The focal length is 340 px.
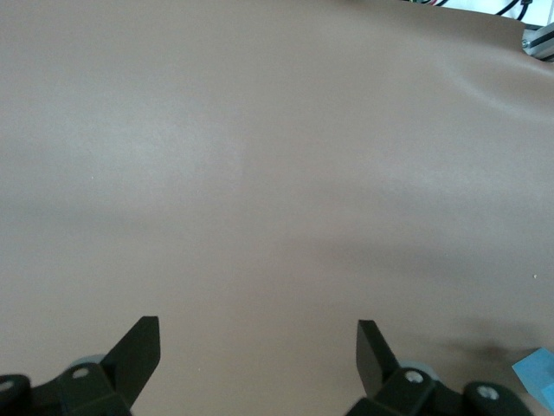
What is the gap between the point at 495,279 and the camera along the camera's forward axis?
53.4 cm

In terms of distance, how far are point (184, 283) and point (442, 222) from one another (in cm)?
41.5

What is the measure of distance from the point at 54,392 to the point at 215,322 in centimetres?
45.2

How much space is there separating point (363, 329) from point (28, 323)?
59.9 cm

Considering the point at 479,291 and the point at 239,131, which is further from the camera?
the point at 479,291

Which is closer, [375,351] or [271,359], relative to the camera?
[375,351]

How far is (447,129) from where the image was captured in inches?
19.89

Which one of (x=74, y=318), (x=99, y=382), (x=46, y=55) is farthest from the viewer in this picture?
(x=74, y=318)

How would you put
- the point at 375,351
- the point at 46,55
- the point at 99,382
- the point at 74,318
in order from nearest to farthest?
the point at 99,382, the point at 375,351, the point at 46,55, the point at 74,318

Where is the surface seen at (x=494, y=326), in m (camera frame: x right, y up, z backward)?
(0.351, -0.187, -0.543)

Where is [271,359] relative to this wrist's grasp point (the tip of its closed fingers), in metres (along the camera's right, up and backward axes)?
(-0.003, -0.177, -0.378)

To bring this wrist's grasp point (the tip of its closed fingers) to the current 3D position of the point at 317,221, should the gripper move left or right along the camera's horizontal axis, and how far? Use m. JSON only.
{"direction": "right", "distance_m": 0.068}

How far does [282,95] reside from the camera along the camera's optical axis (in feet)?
1.629

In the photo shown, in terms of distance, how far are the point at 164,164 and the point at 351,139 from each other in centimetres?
28.5

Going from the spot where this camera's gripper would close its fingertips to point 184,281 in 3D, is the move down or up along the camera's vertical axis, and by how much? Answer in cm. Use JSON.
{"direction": "down", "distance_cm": 4.7}

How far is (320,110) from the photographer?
500 mm

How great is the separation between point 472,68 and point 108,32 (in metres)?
0.537

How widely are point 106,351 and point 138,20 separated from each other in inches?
20.12

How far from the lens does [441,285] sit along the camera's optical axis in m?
0.533

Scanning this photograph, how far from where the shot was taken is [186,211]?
1.688 feet

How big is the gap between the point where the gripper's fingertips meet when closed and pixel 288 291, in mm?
373

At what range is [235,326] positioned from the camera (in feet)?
1.758

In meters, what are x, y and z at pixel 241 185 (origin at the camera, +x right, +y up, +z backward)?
(-0.059, 0.041, -0.511)

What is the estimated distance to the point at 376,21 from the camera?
0.486m

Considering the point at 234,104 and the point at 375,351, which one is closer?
the point at 375,351

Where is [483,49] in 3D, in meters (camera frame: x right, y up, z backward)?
(0.301, 0.239, -0.492)

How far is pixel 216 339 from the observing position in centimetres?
53.8
